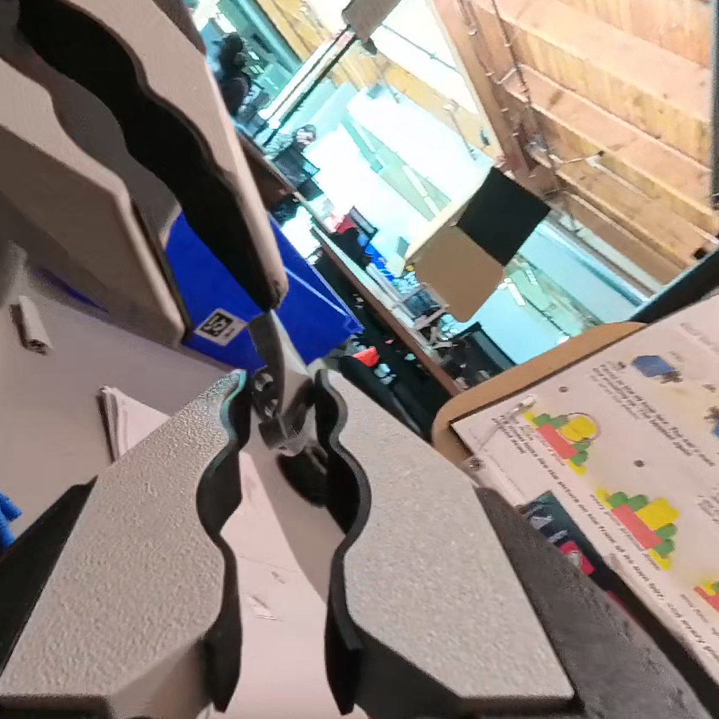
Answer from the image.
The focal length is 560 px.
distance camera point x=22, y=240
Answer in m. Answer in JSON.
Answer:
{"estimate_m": 0.094}
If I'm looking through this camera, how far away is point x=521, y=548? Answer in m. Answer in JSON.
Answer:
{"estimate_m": 0.084}
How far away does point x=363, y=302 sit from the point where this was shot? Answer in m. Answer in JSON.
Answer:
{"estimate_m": 2.411}
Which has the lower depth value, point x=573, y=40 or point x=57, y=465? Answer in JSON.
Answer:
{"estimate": "point x=57, y=465"}
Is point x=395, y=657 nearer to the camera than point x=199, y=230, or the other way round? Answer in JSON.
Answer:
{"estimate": "point x=395, y=657"}
